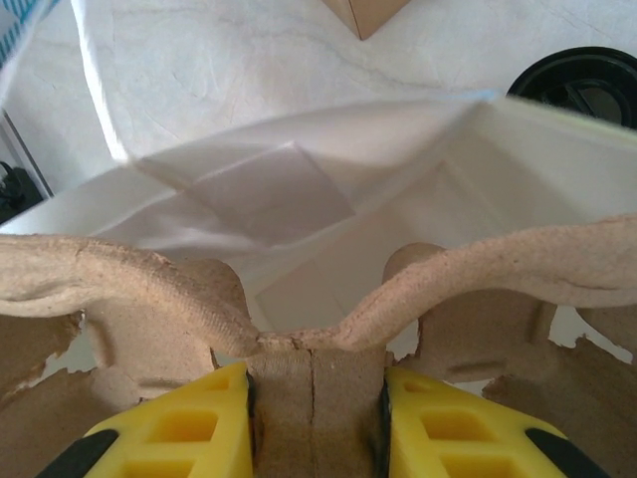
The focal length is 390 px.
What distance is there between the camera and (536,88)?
280 mm

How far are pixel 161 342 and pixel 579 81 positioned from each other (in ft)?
1.043

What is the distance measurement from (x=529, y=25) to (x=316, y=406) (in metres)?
0.382

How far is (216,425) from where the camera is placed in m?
0.065

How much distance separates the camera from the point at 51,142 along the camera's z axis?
1.609 ft

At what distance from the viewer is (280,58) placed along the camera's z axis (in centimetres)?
40.3

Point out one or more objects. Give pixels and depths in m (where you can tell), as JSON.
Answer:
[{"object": "brown pulp cup carrier", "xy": [129, 274], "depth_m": 0.071}, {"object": "paper bag", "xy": [328, 220]}]

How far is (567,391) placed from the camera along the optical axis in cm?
11.5

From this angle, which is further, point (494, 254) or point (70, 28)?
point (70, 28)

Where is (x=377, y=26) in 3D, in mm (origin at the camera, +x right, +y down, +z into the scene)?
(61, -204, 370)

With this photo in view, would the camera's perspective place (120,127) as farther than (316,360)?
Yes

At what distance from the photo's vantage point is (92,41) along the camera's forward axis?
1.613 feet

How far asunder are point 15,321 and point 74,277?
40 millimetres

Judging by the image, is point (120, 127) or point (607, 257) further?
point (120, 127)

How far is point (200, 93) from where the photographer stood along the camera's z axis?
428 mm

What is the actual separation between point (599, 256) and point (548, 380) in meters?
0.063

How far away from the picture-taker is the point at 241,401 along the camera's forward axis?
0.071 m

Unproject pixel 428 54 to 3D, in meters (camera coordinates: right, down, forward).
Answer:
(0.105, -0.170, 0.355)
